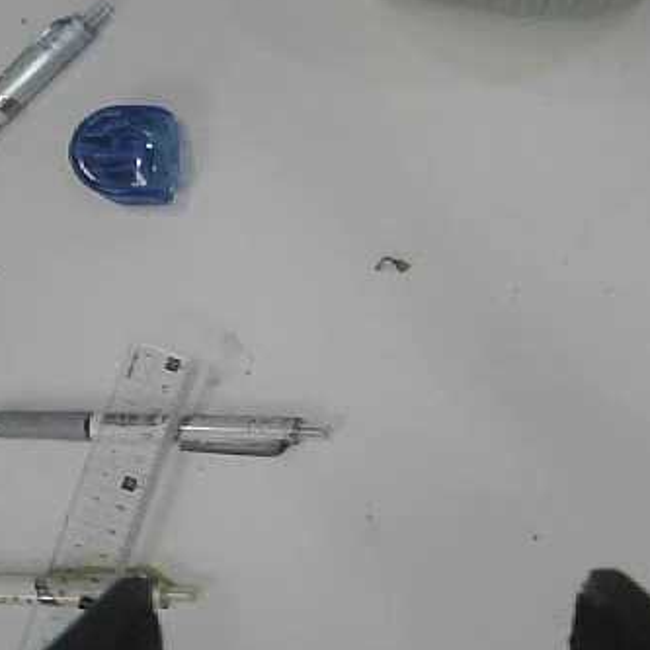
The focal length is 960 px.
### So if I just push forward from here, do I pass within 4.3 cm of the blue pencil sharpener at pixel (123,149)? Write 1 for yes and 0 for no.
0

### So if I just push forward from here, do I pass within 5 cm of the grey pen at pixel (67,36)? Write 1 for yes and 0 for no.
0

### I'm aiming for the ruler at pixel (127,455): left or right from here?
left

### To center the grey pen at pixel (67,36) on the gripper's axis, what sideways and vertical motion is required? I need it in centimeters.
11.2 cm to the left, 4.6 cm up

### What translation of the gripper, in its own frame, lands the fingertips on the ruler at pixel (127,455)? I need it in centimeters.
8.8 cm to the left, 10.4 cm down, 23.9 cm forward

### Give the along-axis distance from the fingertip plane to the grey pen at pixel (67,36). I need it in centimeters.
31.9 cm

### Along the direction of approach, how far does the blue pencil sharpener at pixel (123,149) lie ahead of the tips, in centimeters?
28.6 cm

